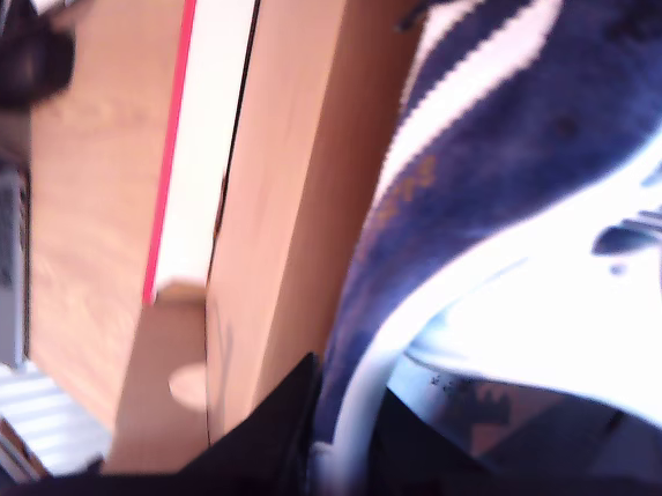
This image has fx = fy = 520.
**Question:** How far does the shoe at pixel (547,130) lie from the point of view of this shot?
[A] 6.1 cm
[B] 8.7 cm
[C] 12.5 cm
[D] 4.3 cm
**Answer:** A

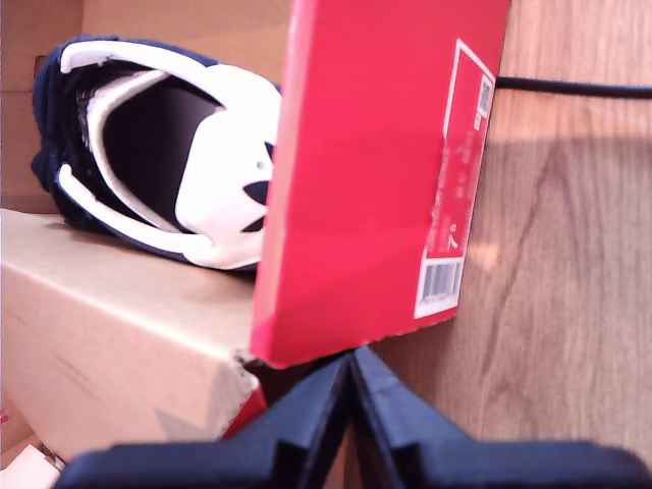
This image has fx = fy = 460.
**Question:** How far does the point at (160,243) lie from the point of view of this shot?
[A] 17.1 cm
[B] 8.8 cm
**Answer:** A

